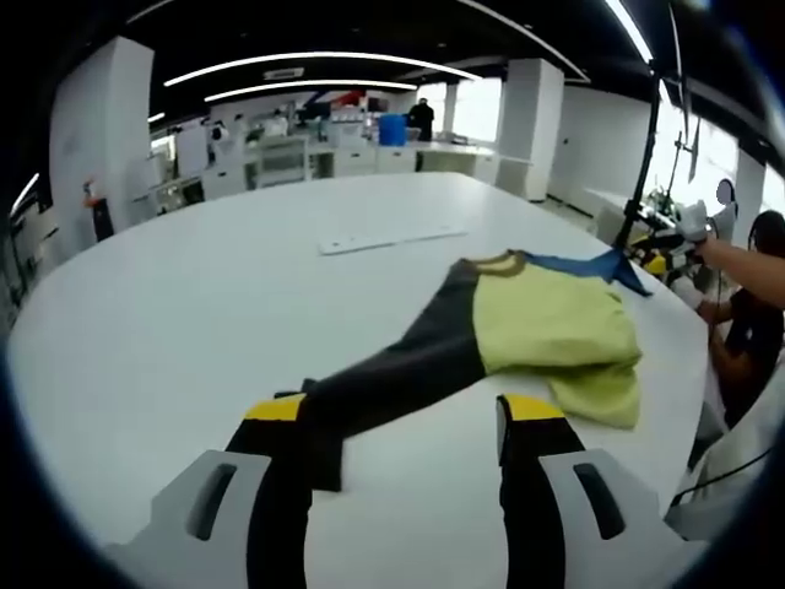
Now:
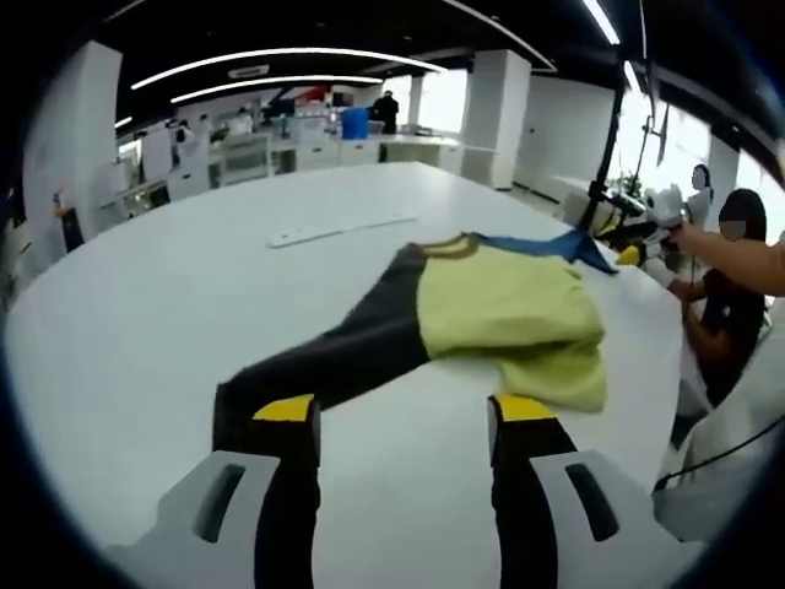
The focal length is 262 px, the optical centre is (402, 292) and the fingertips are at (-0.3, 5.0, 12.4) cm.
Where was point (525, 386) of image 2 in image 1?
[570, 405]
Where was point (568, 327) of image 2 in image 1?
[611, 349]
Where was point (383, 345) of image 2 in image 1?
[447, 361]
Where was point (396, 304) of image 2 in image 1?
[453, 321]
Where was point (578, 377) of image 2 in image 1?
[615, 396]
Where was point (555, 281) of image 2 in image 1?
[598, 304]
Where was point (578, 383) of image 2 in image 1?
[615, 402]
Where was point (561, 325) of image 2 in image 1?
[605, 348]
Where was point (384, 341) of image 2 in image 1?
[447, 358]
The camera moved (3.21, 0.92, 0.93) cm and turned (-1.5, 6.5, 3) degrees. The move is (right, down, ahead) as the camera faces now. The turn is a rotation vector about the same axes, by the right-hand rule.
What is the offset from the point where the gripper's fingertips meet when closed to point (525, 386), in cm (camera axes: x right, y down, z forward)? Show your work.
Same point in image 1: (570, 405)
Lens distortion: too large to triangulate
Depth by eye: about 20.0 cm
Right of the camera: about 10.7 cm
Down from the camera: about 8.3 cm
Offset = (right, down, depth) - fingertips = (10.7, 8.3, 20.0) - (-0.3, 5.0, 12.4) = (11.0, 3.3, 7.6) cm
Would closing now pinch that exact spot? no
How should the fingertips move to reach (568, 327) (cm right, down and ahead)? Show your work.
Same point in image 1: (611, 349)
Lens distortion: too large to triangulate
Depth by eye: about 21.1 cm
Right of the camera: about 15.8 cm
Down from the camera: about 3.3 cm
Offset = (right, down, depth) - fingertips = (15.8, 3.3, 21.1) - (-0.3, 5.0, 12.4) = (16.1, -1.7, 8.7) cm
Would closing now pinch that exact spot? no
